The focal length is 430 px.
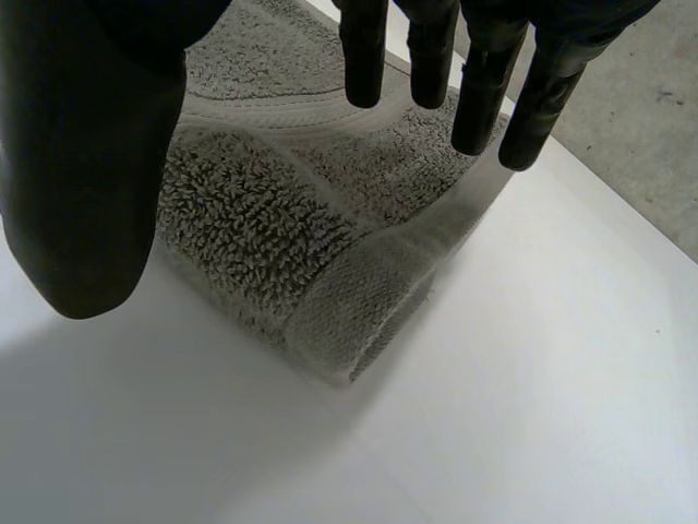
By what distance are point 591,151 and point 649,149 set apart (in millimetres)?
60

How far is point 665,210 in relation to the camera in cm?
51.7

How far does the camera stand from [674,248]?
507mm

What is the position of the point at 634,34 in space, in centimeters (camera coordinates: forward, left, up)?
(47.4, -32.2, 25.0)

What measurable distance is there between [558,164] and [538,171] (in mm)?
44

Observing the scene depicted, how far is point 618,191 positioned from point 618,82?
0.426ft

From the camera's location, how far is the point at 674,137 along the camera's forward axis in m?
0.49

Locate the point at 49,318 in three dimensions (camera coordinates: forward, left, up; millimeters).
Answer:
(247, 171, -35)

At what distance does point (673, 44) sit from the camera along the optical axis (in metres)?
0.46

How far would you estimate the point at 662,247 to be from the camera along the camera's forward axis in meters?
0.50

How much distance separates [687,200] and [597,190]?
4.08 inches

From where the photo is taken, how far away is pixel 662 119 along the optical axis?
48.7 cm

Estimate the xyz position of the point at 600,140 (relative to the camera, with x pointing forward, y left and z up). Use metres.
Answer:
(0.527, -0.316, 0.146)

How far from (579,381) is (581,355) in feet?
0.09

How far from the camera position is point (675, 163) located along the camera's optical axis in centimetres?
49.6

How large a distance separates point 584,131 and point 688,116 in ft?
0.34

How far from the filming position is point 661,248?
1.619ft

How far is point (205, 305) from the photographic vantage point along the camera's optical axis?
0.28 m
